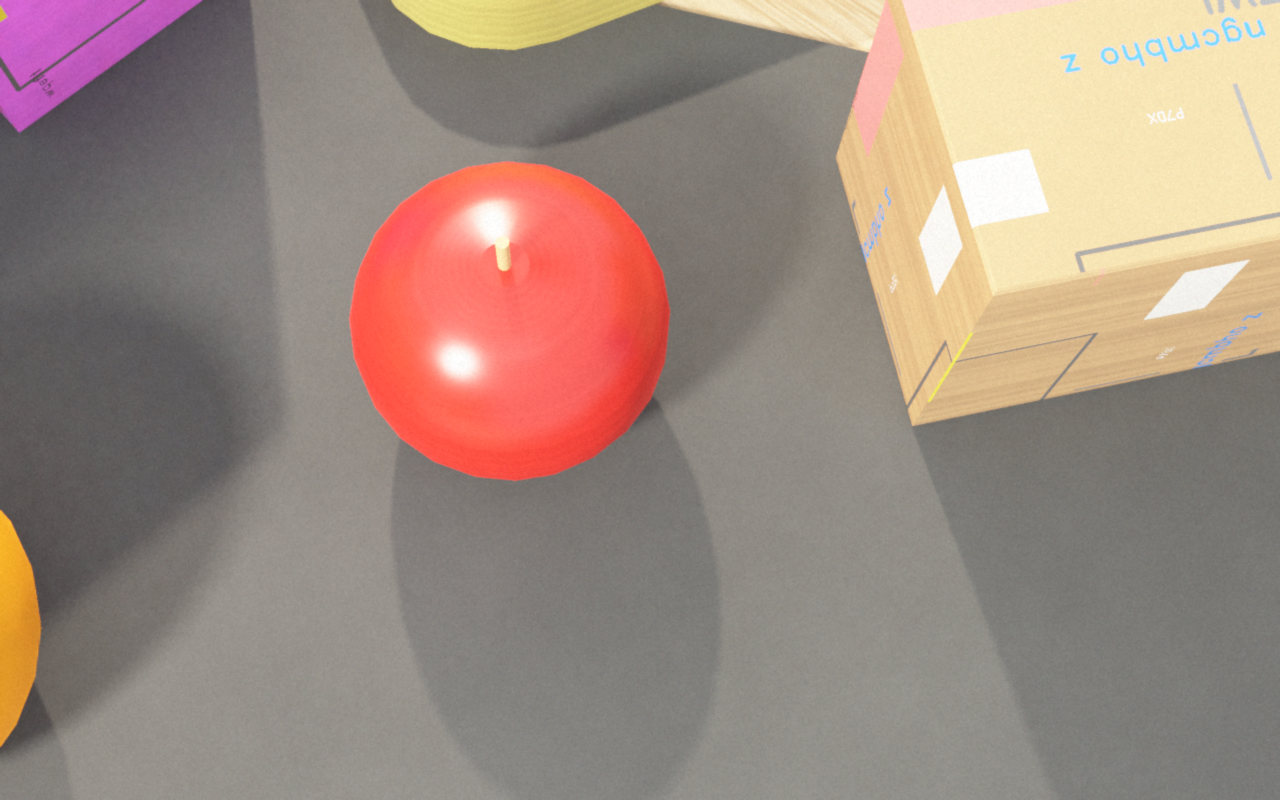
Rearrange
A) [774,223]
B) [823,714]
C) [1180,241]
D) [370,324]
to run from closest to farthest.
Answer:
1. [1180,241]
2. [370,324]
3. [823,714]
4. [774,223]

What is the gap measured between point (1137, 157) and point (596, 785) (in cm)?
16.2

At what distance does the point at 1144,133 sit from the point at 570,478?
0.137 meters

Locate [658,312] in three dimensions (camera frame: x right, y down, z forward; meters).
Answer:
(0.004, -0.017, 0.325)

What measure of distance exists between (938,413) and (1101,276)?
0.071 metres

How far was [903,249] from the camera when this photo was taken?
0.342 m

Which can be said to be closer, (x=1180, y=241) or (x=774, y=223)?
(x=1180, y=241)

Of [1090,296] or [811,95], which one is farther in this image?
[811,95]

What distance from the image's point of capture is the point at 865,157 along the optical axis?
358 millimetres

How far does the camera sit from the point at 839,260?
0.376 metres

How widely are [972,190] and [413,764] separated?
0.159m

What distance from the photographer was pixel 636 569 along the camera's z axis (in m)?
0.352

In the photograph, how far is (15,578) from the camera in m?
0.305

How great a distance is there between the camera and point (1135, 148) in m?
0.300

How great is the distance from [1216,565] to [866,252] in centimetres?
10.2

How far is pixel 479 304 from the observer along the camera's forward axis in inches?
12.09

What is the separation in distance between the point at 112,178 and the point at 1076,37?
213 mm

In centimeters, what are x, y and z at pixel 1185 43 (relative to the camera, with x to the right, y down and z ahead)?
(10.1, -6.6, 30.8)

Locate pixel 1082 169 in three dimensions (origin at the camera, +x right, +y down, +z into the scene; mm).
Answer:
(80, -42, 299)

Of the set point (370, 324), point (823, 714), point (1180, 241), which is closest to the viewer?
point (1180, 241)

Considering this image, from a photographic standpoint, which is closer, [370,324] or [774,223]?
[370,324]

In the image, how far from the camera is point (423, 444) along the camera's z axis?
1.062ft

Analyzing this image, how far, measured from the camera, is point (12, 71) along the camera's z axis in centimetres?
36.1
